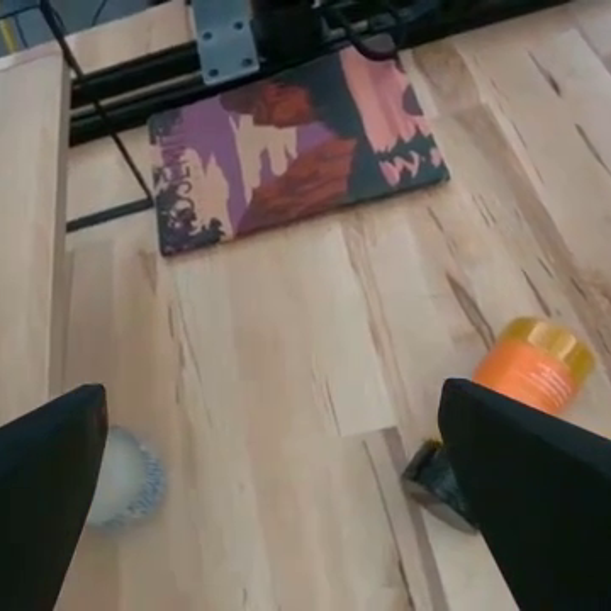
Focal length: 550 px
From the fingertips, the distance to the orange bottle @ (x=535, y=367) comes to 0.216 metres.
